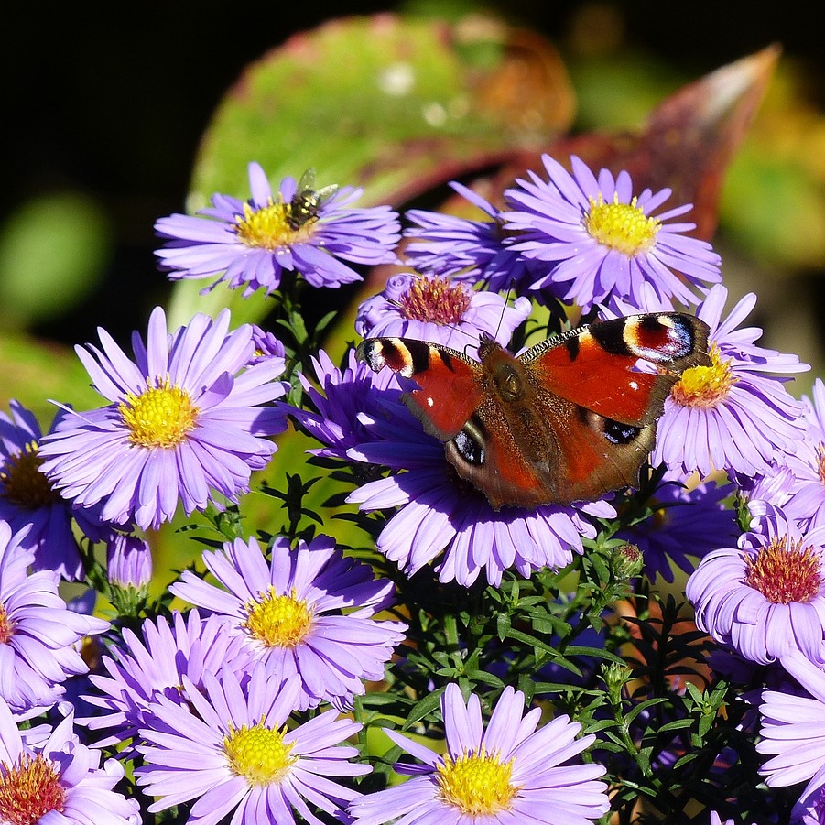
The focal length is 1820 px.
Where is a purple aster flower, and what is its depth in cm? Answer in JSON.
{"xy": [460, 514], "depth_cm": 28.9}
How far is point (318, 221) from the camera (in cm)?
34.6
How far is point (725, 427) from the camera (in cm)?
30.2
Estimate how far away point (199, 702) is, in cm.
28.0
